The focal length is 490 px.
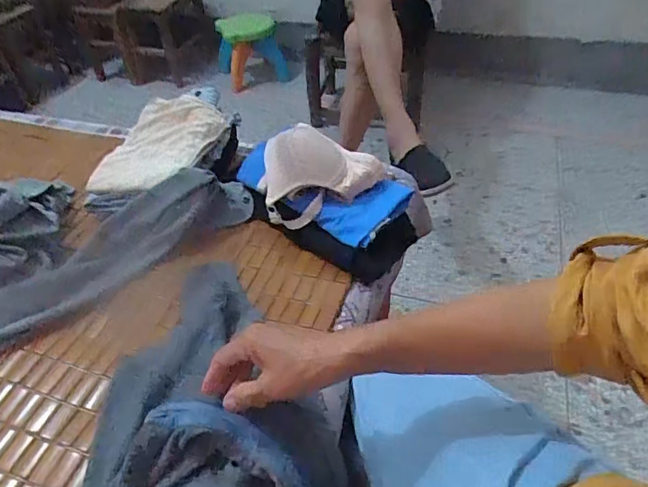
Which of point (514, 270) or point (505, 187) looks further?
point (505, 187)

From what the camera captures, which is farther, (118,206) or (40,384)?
(118,206)

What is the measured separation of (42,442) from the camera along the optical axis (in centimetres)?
52.7

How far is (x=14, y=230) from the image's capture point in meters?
0.652

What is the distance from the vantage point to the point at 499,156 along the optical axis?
1.598 meters

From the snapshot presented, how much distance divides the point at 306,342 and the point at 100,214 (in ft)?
1.649

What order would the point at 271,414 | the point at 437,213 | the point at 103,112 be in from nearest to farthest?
the point at 271,414
the point at 437,213
the point at 103,112

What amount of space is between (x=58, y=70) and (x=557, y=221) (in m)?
2.251

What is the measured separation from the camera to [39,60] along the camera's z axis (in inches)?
90.75

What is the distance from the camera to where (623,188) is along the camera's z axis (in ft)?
5.159

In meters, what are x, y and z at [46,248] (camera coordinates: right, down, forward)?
(-0.388, 0.007, 0.686)

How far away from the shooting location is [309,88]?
6.607 ft

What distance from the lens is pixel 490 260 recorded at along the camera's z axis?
4.251 ft

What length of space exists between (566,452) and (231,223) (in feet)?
1.722

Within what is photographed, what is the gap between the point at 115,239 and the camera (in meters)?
0.700

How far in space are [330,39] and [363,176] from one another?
1055 mm

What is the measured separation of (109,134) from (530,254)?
1.082 metres

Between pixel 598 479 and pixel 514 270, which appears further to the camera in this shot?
pixel 514 270

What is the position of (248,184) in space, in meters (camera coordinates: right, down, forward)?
(-0.116, -0.090, 0.755)

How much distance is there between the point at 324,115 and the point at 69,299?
1.406 meters

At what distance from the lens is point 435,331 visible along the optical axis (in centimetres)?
38.1

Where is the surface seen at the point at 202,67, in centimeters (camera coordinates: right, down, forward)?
(-53.7, -77.7, 217.5)

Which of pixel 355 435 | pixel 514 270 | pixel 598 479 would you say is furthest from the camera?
pixel 514 270
